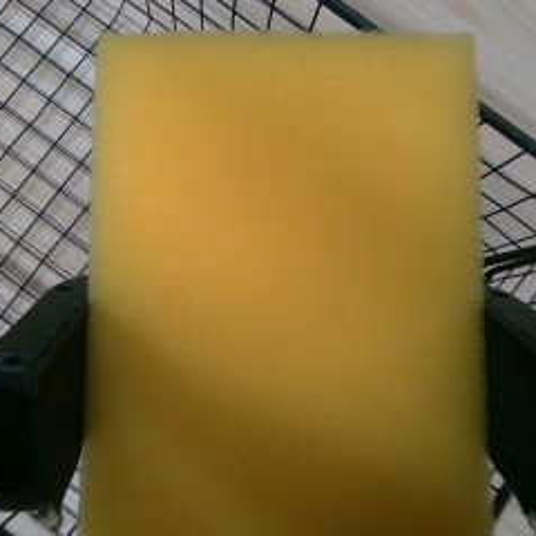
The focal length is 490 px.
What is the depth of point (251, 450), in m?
0.076
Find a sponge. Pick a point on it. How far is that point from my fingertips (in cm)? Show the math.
Where the fingertips would meet: at (263, 296), depth ≈ 11.2 cm
Sponge: at (286, 291), depth ≈ 7.8 cm
Forward = object depth - fingertip depth = 7.8 - 11.2 = -3.4 cm
Right of the fingertips ≈ 0.1 cm
Down from the fingertips ≈ -0.3 cm
Total distance = √(forward² + right² + down²) = √((-3.4)² + 0.1² + (-0.3)²) = 3.4 cm
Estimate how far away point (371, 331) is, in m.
0.078
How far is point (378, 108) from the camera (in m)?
0.079
